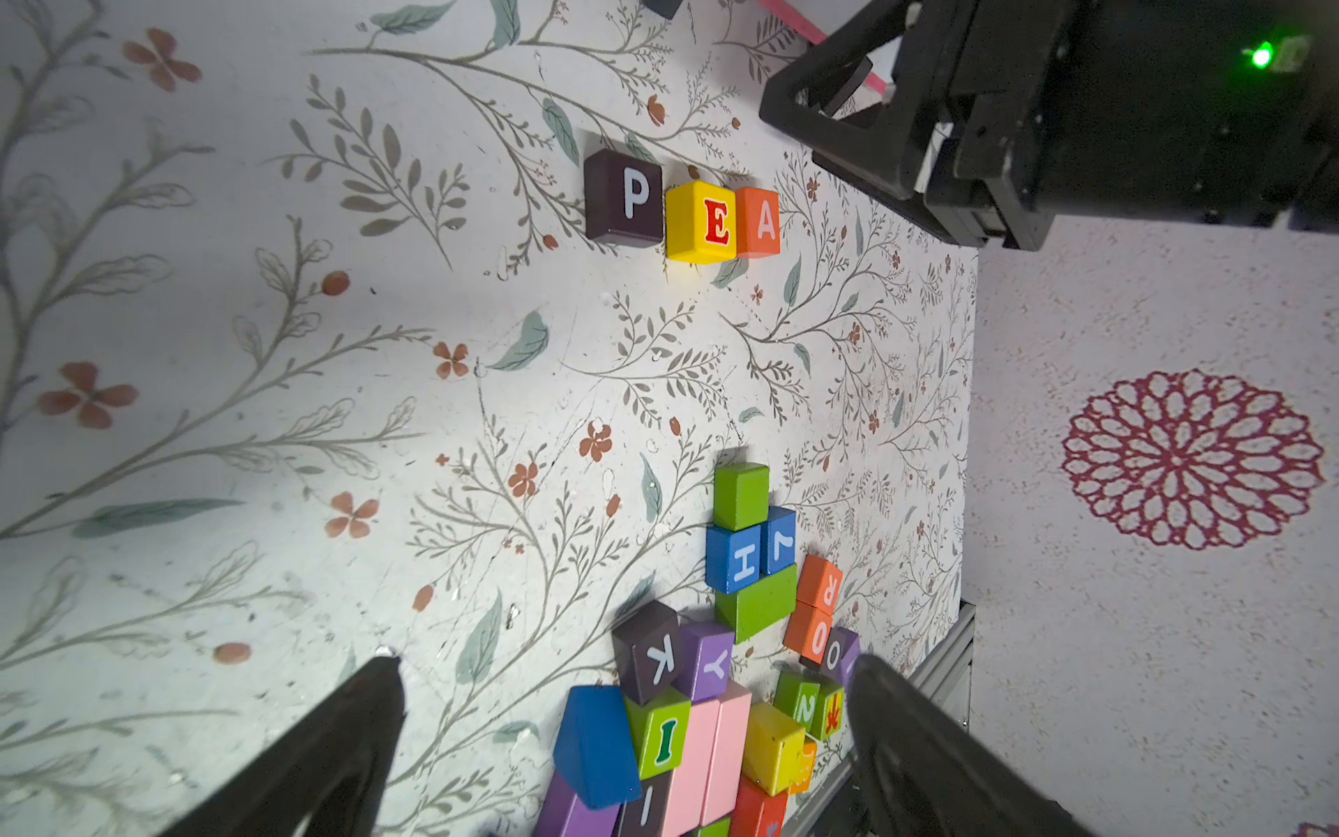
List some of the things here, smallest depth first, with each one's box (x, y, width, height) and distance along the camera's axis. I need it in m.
blue block: [554, 686, 88, 124]; 0.194 m
yellow block: [665, 181, 72, 83]; 0.210 m
green block: [625, 688, 66, 92]; 0.213 m
orange letter block: [736, 188, 45, 71]; 0.229 m
pink block: [661, 698, 60, 139]; 0.233 m
purple letter block: [675, 621, 59, 82]; 0.239 m
blue block: [706, 525, 57, 69]; 0.248 m
green block: [714, 462, 55, 69]; 0.251 m
pink block: [700, 681, 52, 142]; 0.252 m
yellow block: [742, 703, 63, 93]; 0.266 m
green block: [715, 564, 83, 81]; 0.273 m
blue block: [762, 506, 34, 70]; 0.275 m
green block: [773, 671, 49, 57]; 0.305 m
orange letter block: [783, 603, 49, 60]; 0.308 m
orange letter block: [797, 555, 46, 62]; 0.314 m
green block: [808, 682, 37, 59]; 0.324 m

